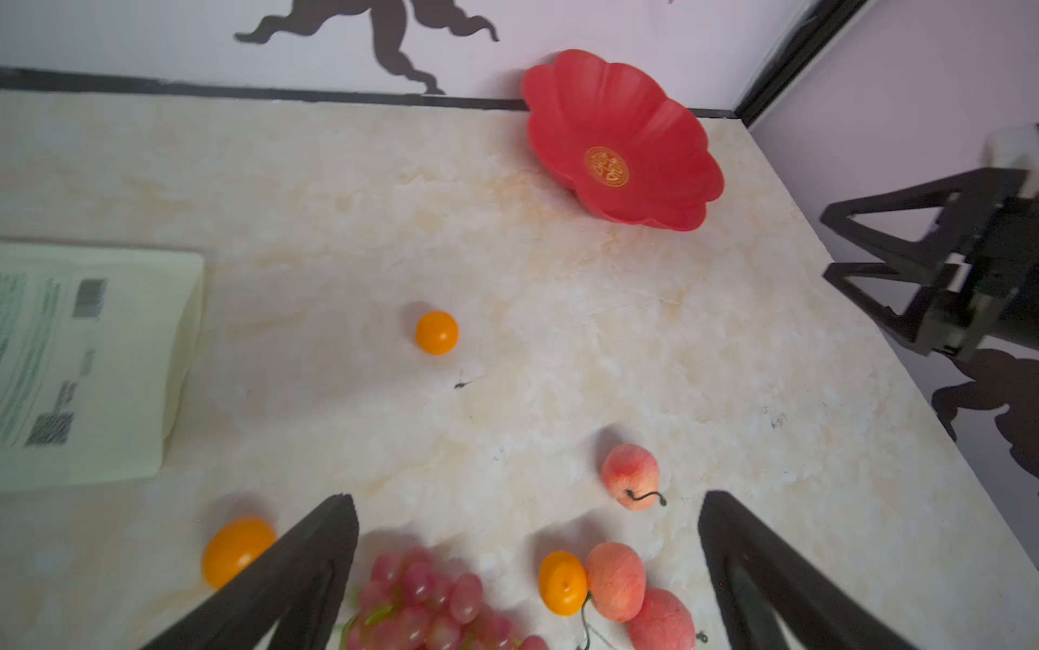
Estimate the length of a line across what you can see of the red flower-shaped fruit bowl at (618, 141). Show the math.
Actual span ≈ 24.4 cm
Edges: (532, 68), (705, 217)
Span in pixels = sqrt((705 - 532)^2 + (217 - 68)^2) = 228 px
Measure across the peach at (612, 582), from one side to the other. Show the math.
Actual span ≈ 3.7 cm
Edges: (588, 585), (646, 578)
Span in pixels = sqrt((646 - 588)^2 + (585 - 578)^2) = 58 px
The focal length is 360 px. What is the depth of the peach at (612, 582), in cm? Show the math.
Distance from the camera = focal length * actual span / span in pixels = 360 * 3.7 / 58 = 23.0 cm
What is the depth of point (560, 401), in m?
0.307
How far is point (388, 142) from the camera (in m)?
0.363
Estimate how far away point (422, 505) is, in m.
0.247
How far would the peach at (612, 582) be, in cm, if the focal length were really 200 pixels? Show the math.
Distance from the camera = focal length * actual span / span in pixels = 200 * 3.7 / 58 = 12.8 cm
